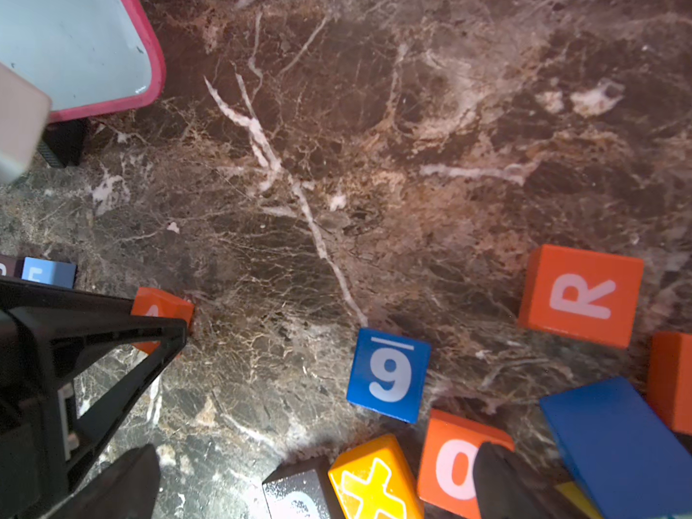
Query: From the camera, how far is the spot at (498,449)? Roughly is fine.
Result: About 90 mm
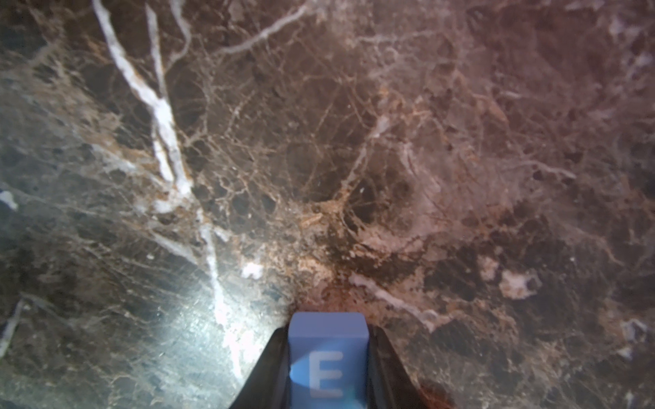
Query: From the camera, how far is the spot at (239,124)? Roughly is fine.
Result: About 87 mm
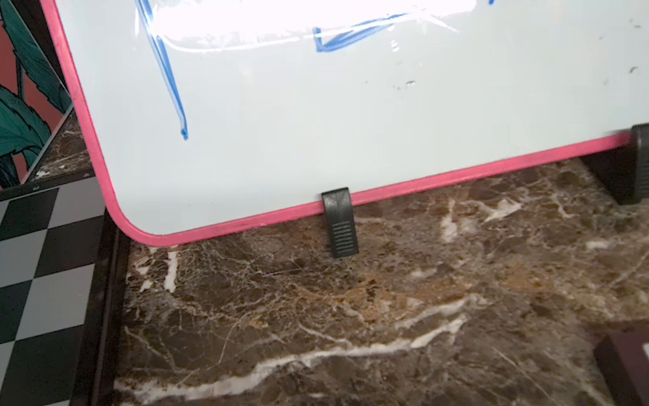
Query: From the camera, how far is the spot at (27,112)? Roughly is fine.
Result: About 380 mm
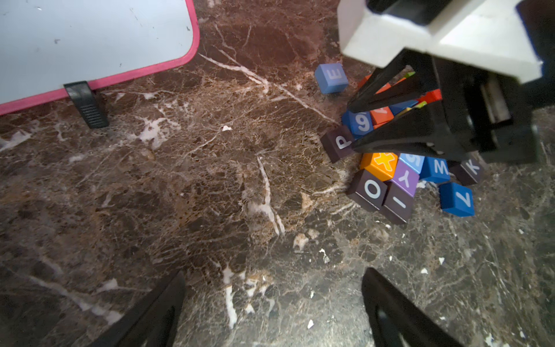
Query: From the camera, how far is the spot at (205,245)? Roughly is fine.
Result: About 156 mm
